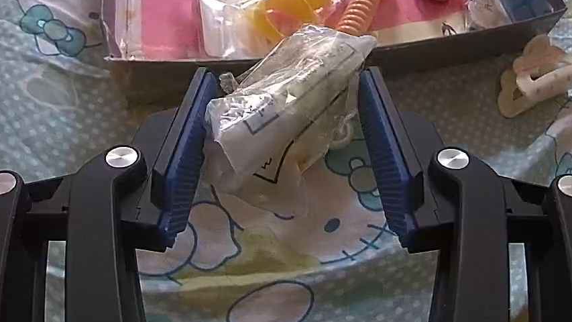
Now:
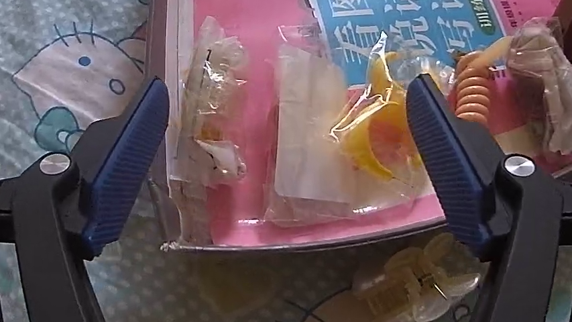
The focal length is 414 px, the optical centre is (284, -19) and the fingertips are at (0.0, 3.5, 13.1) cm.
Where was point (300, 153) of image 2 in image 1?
[214, 21]
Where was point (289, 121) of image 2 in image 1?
[206, 0]
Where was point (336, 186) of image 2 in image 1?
[247, 47]
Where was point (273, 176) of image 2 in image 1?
[203, 44]
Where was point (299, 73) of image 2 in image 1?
out of view
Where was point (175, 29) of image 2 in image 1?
out of view
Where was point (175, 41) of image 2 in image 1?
out of view
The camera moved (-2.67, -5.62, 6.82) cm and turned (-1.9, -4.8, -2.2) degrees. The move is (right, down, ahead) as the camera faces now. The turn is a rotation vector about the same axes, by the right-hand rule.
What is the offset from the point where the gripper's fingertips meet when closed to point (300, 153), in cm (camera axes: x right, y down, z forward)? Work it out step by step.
In image 1: (214, 21)
Lens distortion: too large to triangulate
Depth: about 15.2 cm
Right of the camera: about 0.6 cm
Down from the camera: about 6.7 cm
From the fingertips = (right, down, depth) - fingertips = (0.6, 6.7, 15.2) - (0.0, 3.5, 13.1) = (0.6, 3.2, 2.1) cm
Between the fingers? no
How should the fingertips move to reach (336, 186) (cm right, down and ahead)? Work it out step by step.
In image 1: (247, 47)
Lens distortion: too large to triangulate
Depth: about 14.8 cm
Right of the camera: about 2.1 cm
Down from the camera: about 8.1 cm
From the fingertips = (right, down, depth) - fingertips = (2.1, 8.1, 14.8) - (0.0, 3.5, 13.1) = (2.1, 4.6, 1.7) cm
Between the fingers? no
